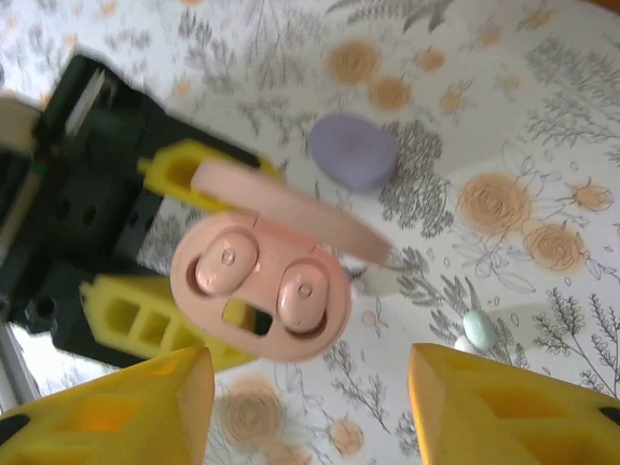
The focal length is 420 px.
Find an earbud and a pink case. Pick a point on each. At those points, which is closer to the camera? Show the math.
Earbud: pixel (224, 265), depth ≈ 12.6 cm
Pink case: pixel (299, 216), depth ≈ 10.2 cm
Comparison: 10.2 < 12.6
Closer to the camera: pink case
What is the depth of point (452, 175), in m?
0.272
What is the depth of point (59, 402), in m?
0.067
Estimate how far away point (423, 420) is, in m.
0.085
